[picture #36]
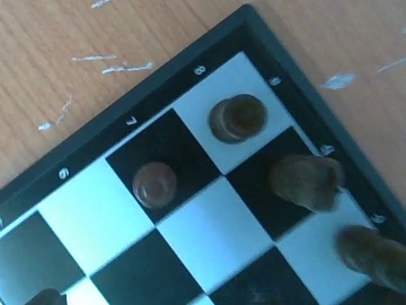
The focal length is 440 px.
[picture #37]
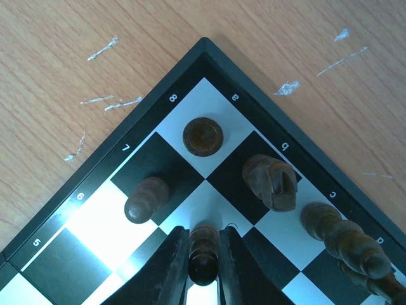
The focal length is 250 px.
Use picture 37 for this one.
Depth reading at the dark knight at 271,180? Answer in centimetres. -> 8 cm
